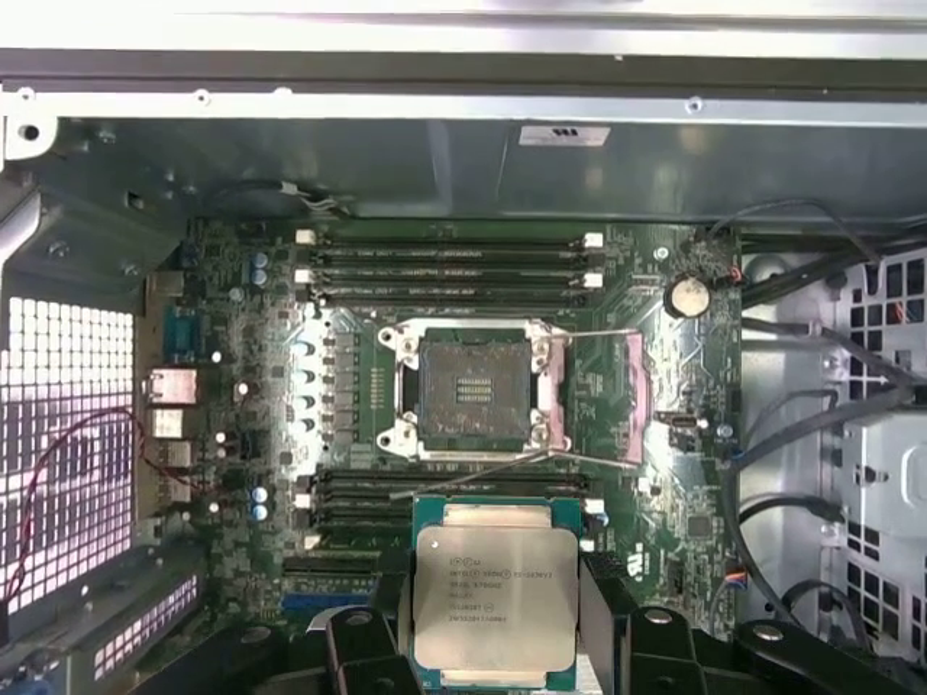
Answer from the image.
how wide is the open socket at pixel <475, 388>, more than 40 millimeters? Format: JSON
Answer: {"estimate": true}
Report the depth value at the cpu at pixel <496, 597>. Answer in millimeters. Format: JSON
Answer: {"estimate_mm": 147}
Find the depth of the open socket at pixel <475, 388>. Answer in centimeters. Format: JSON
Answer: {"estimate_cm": 30.7}
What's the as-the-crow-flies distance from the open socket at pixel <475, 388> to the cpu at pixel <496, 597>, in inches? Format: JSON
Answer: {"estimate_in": 6.5}
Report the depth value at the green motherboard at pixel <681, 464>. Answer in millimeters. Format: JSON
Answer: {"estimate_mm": 308}
